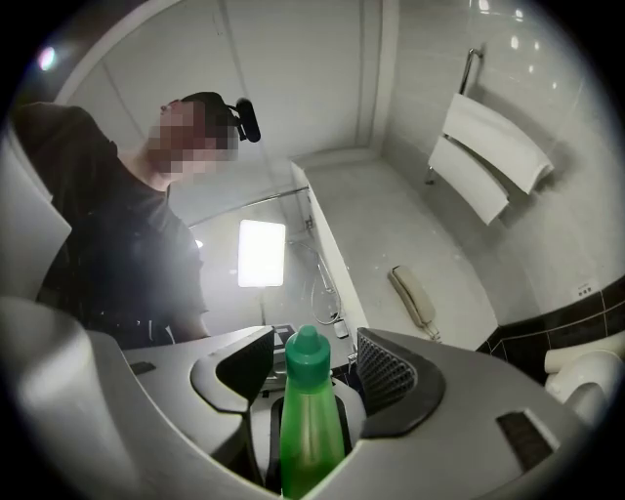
Depth difference? pixel (420,267) vs. pixel (262,346). Use metres. Round it.
Answer: 0.44 meters
Depth difference? pixel (389,221) vs. pixel (300,349). Use metres. Round it.
Answer: 0.54 meters
Depth difference? pixel (289,249) vs. pixel (264,168). Use metres. Round it.
Answer: 0.39 meters
